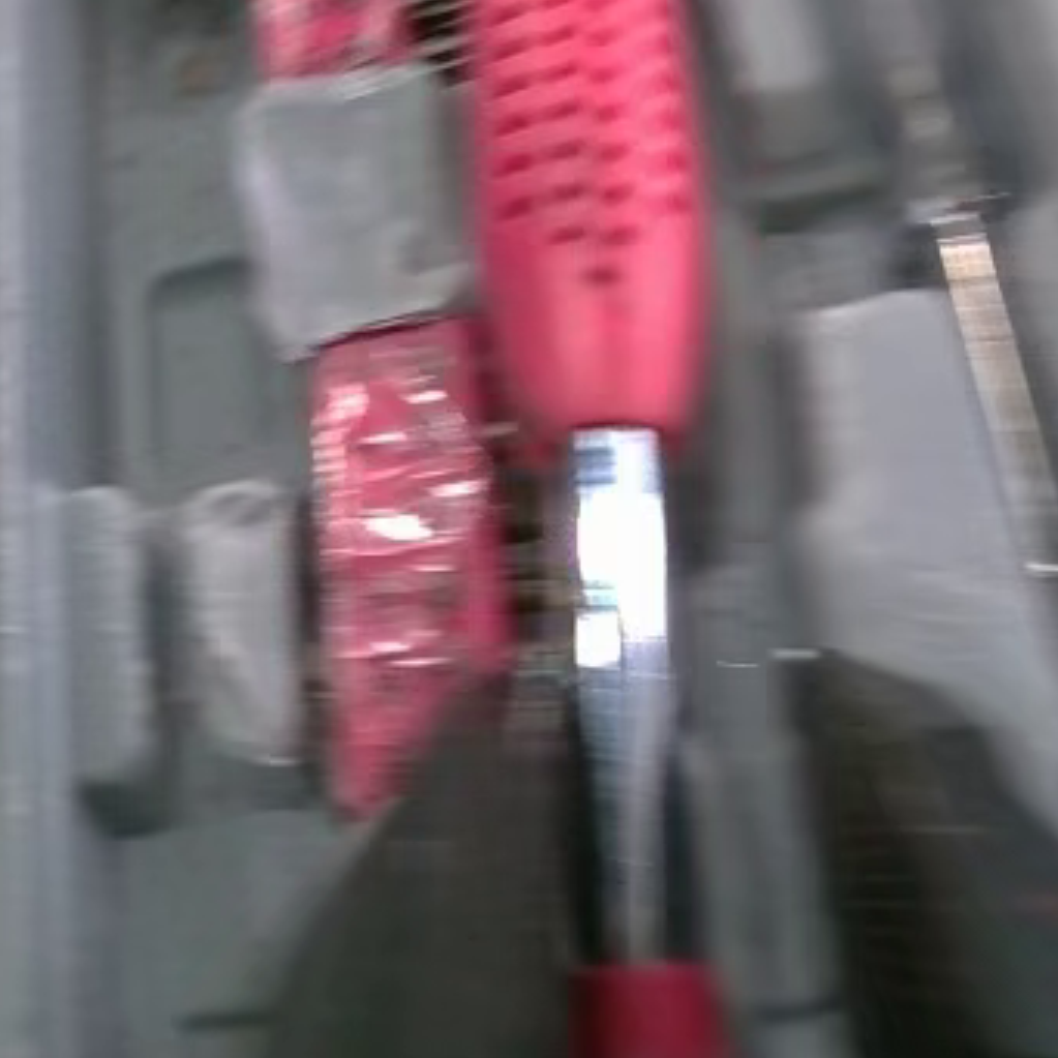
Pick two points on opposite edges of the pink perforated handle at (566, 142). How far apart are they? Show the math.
True span ≈ 2.1 cm
Endpoints: (476, 147), (696, 137)
Span in pixels = sqrt((696 - 476)^2 + (147 - 137)^2) = 220 px
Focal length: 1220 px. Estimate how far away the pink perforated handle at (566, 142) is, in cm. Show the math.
Depth = focal length * true span / span in pixels = 1220 * 2.1 / 220 = 11.6 cm
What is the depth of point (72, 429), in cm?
12.8
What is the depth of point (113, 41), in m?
0.152
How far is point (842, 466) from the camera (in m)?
0.112
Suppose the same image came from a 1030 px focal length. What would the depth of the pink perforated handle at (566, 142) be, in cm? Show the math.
Depth = focal length * true span / span in pixels = 1030 * 2.1 / 220 = 9.8 cm
